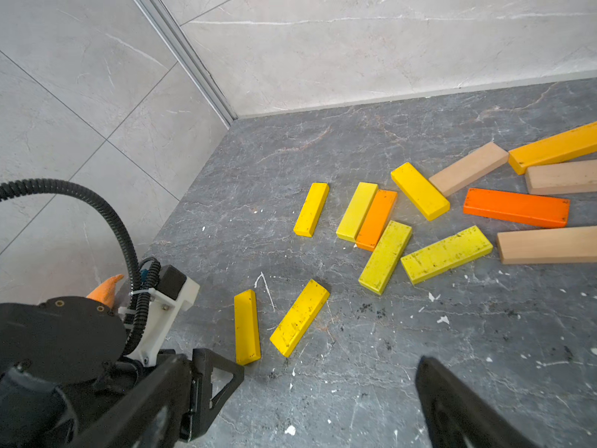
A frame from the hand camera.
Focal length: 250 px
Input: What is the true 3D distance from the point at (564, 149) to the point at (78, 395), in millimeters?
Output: Roughly 479 millimeters
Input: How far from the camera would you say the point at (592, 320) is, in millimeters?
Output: Roughly 211 millimeters
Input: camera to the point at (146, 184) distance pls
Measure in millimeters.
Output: Roughly 620 millimeters
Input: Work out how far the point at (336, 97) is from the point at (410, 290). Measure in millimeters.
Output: Roughly 439 millimeters
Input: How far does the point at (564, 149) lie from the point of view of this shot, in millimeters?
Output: Roughly 278 millimeters
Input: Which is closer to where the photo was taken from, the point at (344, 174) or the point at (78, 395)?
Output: The point at (78, 395)
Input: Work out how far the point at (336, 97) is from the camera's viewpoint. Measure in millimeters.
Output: Roughly 564 millimeters
